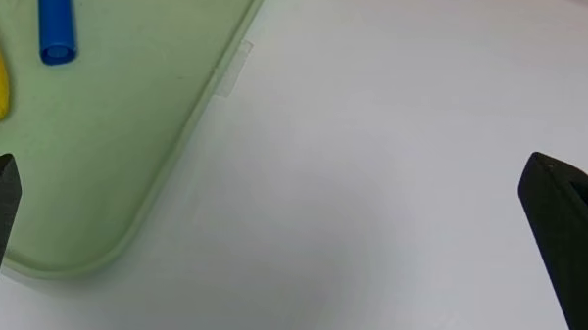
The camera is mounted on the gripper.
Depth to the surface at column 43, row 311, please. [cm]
~24.0 cm

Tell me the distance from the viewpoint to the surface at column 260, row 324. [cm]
~24.8 cm

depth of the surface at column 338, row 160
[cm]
~27.9 cm

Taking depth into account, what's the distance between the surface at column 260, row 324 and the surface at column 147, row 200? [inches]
~2.7 in

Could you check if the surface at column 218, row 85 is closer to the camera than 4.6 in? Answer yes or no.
No

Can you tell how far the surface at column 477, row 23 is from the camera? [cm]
~31.3 cm

